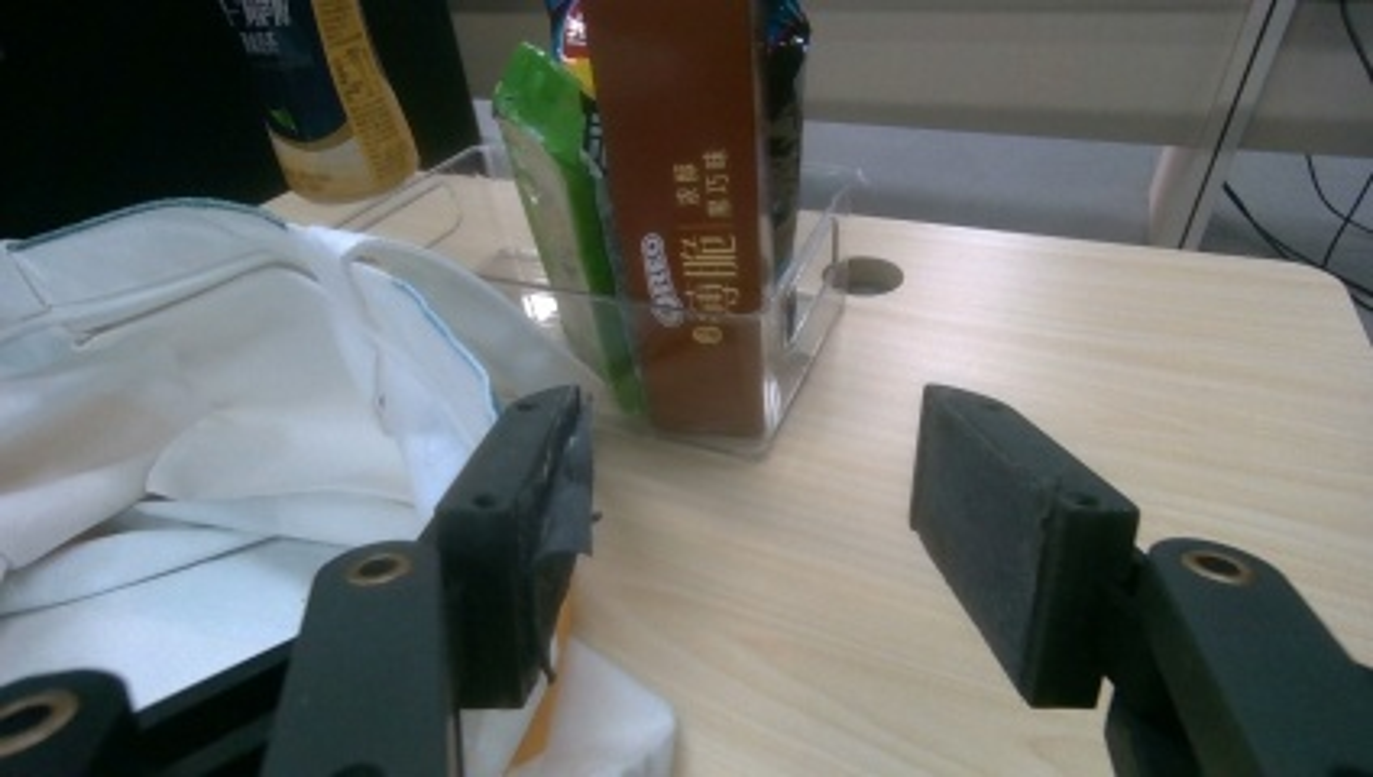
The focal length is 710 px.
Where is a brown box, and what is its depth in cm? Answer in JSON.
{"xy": [675, 50], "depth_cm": 22.2}
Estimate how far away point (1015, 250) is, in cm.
44.4
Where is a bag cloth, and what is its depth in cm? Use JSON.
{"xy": [260, 364], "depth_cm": 30.4}
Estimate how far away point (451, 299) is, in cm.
21.6
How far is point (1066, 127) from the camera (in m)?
1.345
